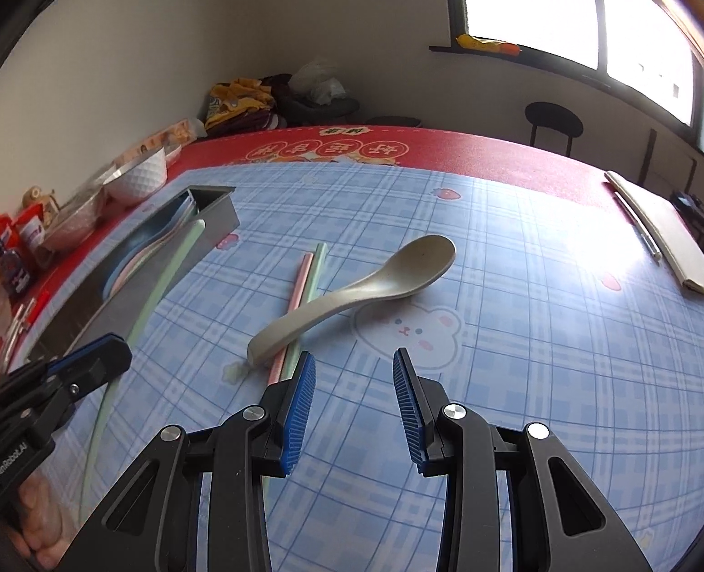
Prompt: Which is more close to camera, pixel [137, 282] or pixel [320, 414]?
A. pixel [320, 414]
B. pixel [137, 282]
Response: A

Prompt: Which is more close to camera, pixel [442, 505] or pixel [395, 156]?
A. pixel [395, 156]
B. pixel [442, 505]
Response: B

Prompt: Which is more close to camera, pixel [325, 300] or pixel [312, 255]?
A. pixel [312, 255]
B. pixel [325, 300]
Response: B

Prompt: How far away does pixel [393, 140] sit from the point where this was shot?
A. 0.235 m
B. 0.401 m
C. 0.685 m
D. 1.169 m
Response: B

